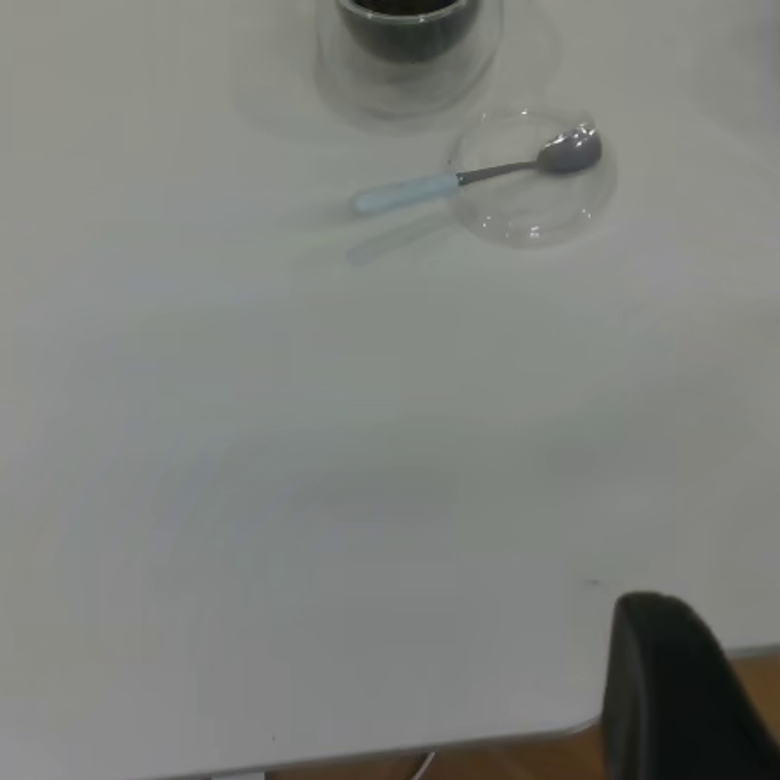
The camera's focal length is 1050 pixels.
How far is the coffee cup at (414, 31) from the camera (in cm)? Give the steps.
Actual size ≈ 5.9 cm
Edges: (351, 31), (466, 31)
Apparent size = 466 - 351 = 115 px
Distance from the camera = focal length * actual size / apparent size = 1050 * 5.9 / 115 = 53.9 cm
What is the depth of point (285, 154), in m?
0.58
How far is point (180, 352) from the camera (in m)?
0.53
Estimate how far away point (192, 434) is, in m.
0.51
